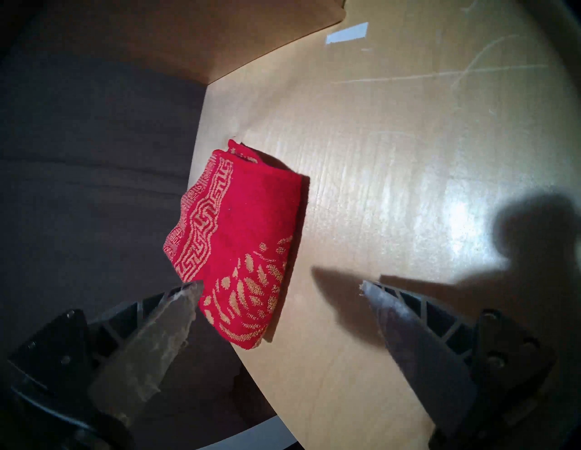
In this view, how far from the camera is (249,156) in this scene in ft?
0.737

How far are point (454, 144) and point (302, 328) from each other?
17.4cm

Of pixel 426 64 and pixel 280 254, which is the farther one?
pixel 280 254

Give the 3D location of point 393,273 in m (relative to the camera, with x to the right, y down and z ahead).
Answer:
(0.065, 0.031, 0.131)

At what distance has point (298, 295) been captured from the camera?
19.3cm

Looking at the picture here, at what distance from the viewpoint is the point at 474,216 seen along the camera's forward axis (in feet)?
0.323

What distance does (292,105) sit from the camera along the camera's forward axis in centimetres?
20.9

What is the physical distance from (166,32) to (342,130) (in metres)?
0.244

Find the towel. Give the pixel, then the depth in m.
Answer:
(239, 239), 0.200 m

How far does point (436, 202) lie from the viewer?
11.3cm

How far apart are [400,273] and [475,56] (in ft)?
0.438

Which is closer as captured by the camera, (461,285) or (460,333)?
(460,333)

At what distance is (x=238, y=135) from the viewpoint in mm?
291

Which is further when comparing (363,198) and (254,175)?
(254,175)

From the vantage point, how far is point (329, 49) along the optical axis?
0.573 feet

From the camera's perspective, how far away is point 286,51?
0.722 feet

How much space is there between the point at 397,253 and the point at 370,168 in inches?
2.28

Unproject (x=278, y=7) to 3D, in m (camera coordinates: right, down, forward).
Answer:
(-0.008, -0.187, 0.159)
